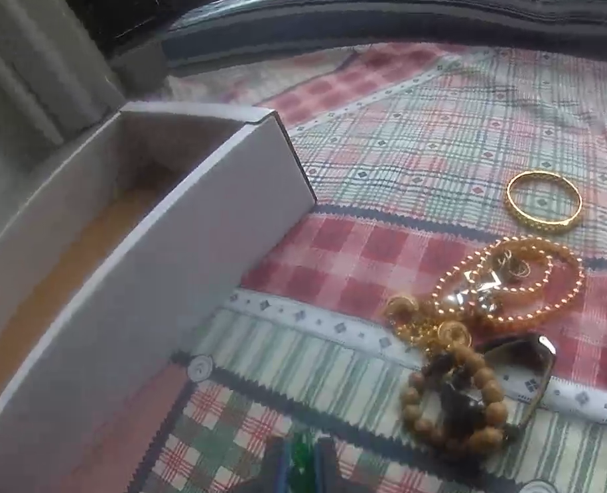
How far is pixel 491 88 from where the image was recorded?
1.258 feet

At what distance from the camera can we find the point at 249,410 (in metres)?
0.247

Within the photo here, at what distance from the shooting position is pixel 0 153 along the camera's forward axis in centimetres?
90.1

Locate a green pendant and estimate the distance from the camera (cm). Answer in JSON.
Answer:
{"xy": [303, 472], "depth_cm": 10.4}

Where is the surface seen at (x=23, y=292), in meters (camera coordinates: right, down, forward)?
(-0.371, 0.040, 0.449)

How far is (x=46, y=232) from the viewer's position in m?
0.454

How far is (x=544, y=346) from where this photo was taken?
7.51 inches

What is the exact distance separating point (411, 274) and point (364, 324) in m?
0.049

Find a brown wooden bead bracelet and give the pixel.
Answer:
[451, 405]

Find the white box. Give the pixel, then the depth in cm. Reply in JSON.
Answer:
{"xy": [146, 253], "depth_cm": 25.6}

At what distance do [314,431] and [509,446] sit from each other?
0.376ft

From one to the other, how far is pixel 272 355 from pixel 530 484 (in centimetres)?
18.3

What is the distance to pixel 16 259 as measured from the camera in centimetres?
43.1

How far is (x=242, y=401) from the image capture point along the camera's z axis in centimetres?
25.3

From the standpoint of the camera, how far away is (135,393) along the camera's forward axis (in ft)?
0.929

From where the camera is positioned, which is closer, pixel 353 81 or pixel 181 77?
pixel 353 81

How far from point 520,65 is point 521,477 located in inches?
16.80

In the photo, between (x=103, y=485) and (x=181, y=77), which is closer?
(x=103, y=485)

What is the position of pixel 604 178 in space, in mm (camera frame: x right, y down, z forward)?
(245, -72, 269)

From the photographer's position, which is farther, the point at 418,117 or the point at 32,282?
the point at 32,282

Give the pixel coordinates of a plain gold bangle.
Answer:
[544,200]
